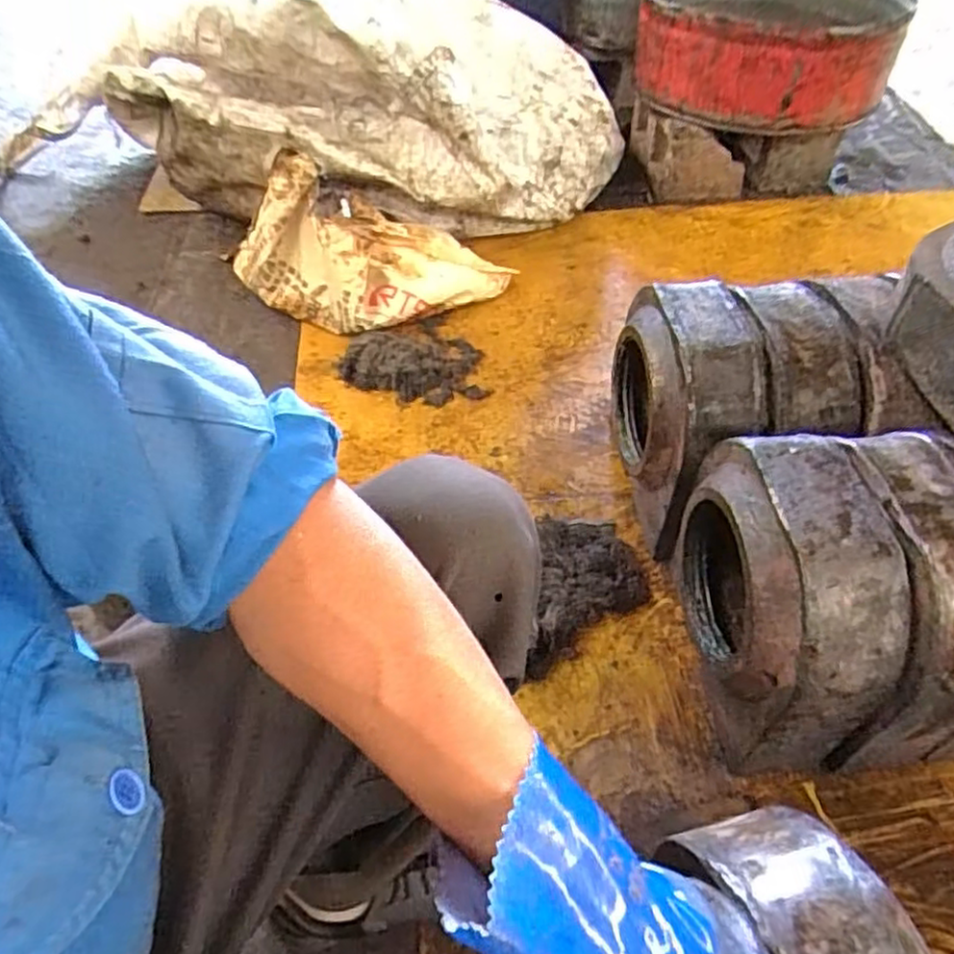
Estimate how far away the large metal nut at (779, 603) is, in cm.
74.8
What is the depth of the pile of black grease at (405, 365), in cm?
122.7
